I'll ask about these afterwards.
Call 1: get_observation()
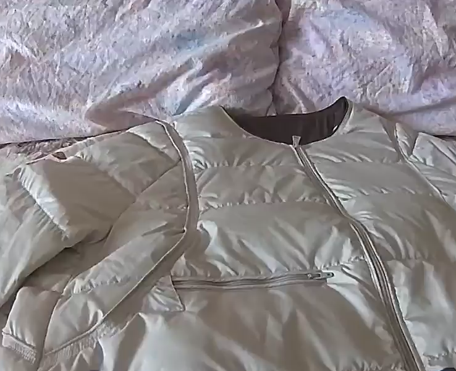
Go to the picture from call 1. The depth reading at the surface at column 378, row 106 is 0.61 m.
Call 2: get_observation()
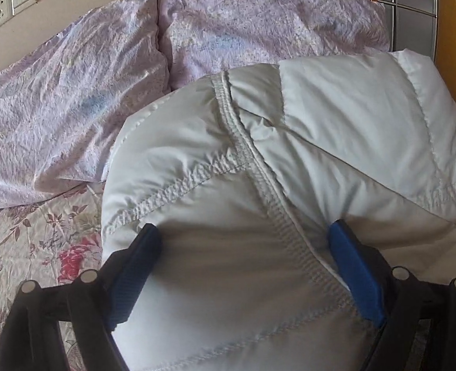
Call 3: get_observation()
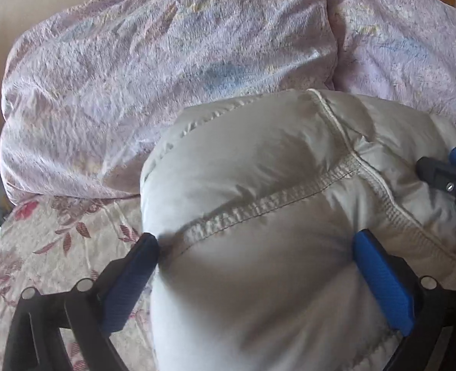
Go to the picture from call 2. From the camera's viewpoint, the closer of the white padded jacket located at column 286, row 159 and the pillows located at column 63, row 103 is the white padded jacket.
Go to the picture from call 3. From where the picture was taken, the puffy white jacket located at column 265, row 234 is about 0.10 m away.
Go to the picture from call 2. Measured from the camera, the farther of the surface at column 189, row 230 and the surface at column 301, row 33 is the surface at column 301, row 33.
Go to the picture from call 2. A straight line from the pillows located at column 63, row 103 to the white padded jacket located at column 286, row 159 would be 0.44 m long.
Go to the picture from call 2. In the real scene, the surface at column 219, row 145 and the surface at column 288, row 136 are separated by 0.04 m, point to point.
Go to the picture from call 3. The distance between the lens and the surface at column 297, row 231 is 0.10 m.
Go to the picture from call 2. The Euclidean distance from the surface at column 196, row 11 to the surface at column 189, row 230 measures 0.44 m.
